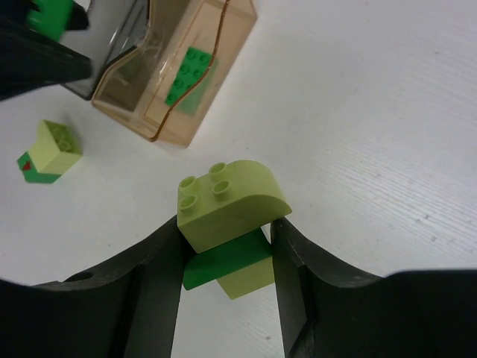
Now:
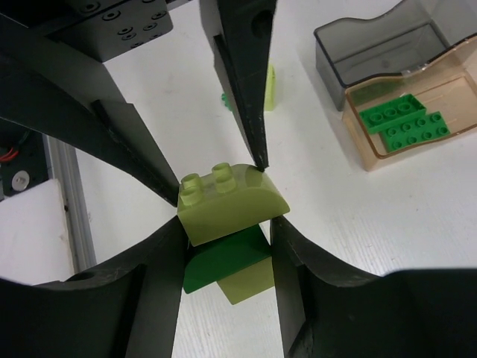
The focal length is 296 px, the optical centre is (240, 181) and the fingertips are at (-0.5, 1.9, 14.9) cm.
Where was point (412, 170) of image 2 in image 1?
[220, 116]
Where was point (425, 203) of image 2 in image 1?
[249, 138]
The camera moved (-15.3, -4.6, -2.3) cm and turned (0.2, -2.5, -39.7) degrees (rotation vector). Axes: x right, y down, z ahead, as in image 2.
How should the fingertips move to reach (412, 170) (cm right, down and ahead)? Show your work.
Match in image 1: (220, 116)
Lens distortion: small
Without the rotation = (220, 116) rotated by (-0.2, 2.5, 39.7) degrees = (278, 123)
Shift in x = 278 − 412 = -134 px
Pixels from centre = 278 − 240 = 38 px
Depth = (focal length × move right − pixels from centre × move ahead) ÷ shift = (296 × (-15.3) − 38 × (-2.3)) ÷ (-134) = (-4528.8 − (-87.4)) ÷ (-134) = -4441.4 ÷ (-134) = 33.1 cm
Right of the camera ≈ 19.5 cm
Down from the camera ≈ -1.2 cm
From the fingertips = (right, down, depth) − fingertips = (19.5, -1.2, 33.1) − (-0.5, 1.9, 14.9) = (20.0, -3.1, 18.2) cm
Is that point where the fingertips would close? no
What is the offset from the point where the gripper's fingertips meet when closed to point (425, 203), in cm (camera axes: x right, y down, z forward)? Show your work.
Match in image 1: (249, 138)
Lens distortion: small
Without the rotation = (249, 138) rotated by (-0.2, 2.5, 39.7) degrees = (286, 159)
Shift in x = 286 − 425 = -139 px
Pixels from centre = 286 − 240 = 46 px
Depth = (focal length × move right − pixels from centre × move ahead) ÷ shift = (296 × (-15.3) − 46 × (-2.3)) ÷ (-139) = (-4528.8 − (-105.8)) ÷ (-139) = -4423 ÷ (-139) = 31.8 cm
Right of the camera ≈ 20.2 cm
Down from the camera ≈ 2.4 cm
From the fingertips = (right, down, depth) − fingertips = (20.2, 2.4, 31.8) − (-0.5, 1.9, 14.9) = (20.7, 0.5, 16.9) cm
Is that point where the fingertips would close? no
